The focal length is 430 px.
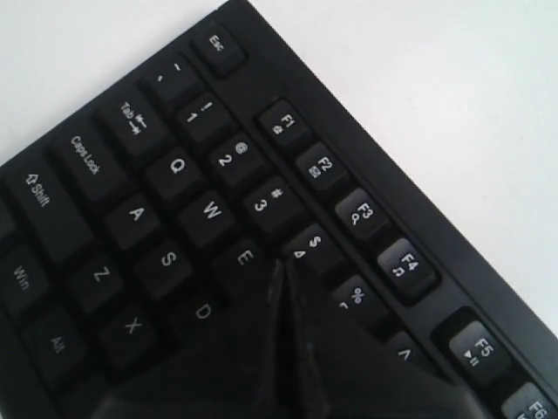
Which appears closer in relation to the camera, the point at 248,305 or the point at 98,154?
the point at 248,305

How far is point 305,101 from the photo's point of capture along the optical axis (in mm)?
140

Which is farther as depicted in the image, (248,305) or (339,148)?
(339,148)

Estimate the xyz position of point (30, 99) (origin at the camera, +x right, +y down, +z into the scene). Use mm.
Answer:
(-95, -35, 166)

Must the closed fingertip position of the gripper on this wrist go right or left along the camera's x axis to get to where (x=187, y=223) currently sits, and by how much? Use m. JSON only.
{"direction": "left", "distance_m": 0.029}

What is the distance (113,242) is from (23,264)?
2.9cm

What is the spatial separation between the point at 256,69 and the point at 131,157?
0.050m

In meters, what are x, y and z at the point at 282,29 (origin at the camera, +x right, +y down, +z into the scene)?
(0.001, -0.063, 0.168)

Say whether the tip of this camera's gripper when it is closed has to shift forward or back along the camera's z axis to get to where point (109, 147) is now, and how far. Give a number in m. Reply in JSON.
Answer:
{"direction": "forward", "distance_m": 0.020}

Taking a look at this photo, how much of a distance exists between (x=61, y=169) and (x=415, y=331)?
0.119 metres

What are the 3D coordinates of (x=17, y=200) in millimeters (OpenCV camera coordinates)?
(-84, 3, 140)

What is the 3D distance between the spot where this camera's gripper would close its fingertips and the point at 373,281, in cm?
2.7

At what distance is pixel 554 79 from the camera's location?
6.16 inches

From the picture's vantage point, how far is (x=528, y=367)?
0.113 meters

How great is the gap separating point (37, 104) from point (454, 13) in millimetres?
163

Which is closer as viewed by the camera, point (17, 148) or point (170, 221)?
point (170, 221)

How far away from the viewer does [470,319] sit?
11.7cm

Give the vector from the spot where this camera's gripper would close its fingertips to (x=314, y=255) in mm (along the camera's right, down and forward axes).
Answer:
(9, -15, 4)

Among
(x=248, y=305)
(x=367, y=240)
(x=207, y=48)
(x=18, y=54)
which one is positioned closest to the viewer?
(x=248, y=305)

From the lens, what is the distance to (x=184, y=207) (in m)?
0.133

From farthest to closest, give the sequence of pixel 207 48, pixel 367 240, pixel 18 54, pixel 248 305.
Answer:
pixel 18 54 > pixel 207 48 > pixel 367 240 > pixel 248 305

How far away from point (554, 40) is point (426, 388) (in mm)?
156

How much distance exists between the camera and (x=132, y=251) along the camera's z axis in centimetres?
13.1

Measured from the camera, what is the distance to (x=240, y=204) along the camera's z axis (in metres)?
0.131

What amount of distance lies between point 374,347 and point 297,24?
0.133 m

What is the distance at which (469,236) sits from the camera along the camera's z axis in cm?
14.3

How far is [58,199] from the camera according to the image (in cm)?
13.8
